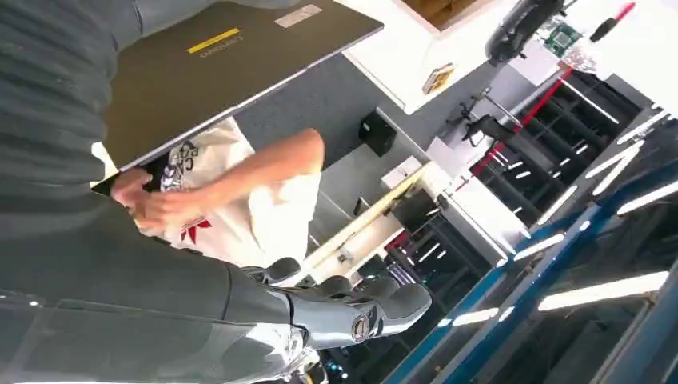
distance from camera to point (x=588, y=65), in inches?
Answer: 32.0 inches
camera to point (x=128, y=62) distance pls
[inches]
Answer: 17.4 inches
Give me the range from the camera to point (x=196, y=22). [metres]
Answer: 0.490 metres
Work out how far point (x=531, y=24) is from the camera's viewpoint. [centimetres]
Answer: 70.3 centimetres
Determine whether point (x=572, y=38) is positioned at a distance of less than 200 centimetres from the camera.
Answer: yep
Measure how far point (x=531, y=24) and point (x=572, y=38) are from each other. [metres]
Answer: 0.175 metres
